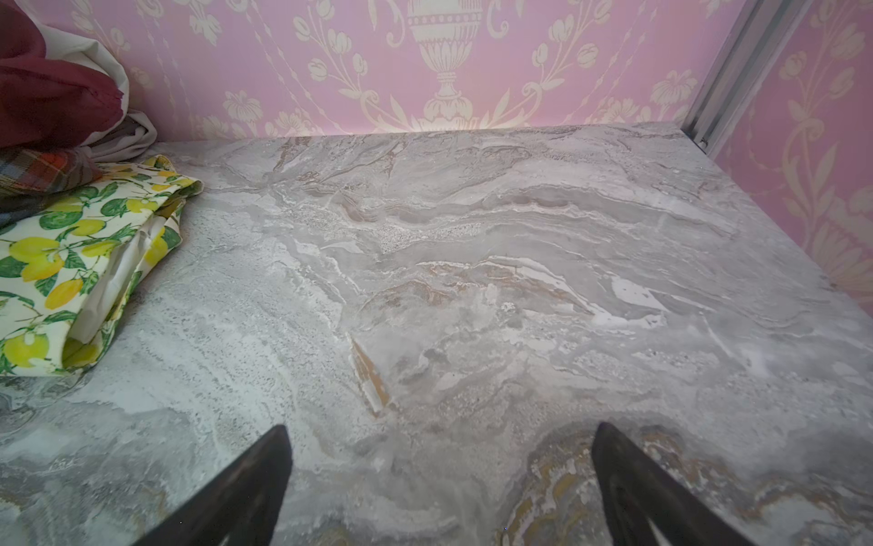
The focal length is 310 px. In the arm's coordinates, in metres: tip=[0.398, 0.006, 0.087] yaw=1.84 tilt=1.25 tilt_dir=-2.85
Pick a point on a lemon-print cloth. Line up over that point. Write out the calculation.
Lemon-print cloth: pixel (77, 255)
Spot straight below the gripper: (443, 494)
Gap right in the image ≈ -0.261 m
Gap up in the image ≈ 0.132 m
Image right, in the arm's axes = (cos(yaw), sin(yaw)) = (cos(1.84), sin(1.84)) = (-0.266, 0.964)
Image up, in the arm's axes = (-sin(yaw), cos(yaw)) = (-0.964, -0.266)
Move = gap right · image right + gap up · image up = -0.261 · (-0.266, 0.964) + 0.132 · (-0.964, -0.266) = (-0.058, -0.287) m
Goal = tip + move = (0.398, 0.006) + (-0.058, -0.287) = (0.340, -0.281) m
Distance to move = √((-0.058)² + (-0.287)²) = 0.293 m
Lined up before moving (within 0.02 m)? 0.293 ≥ 0.02, so no
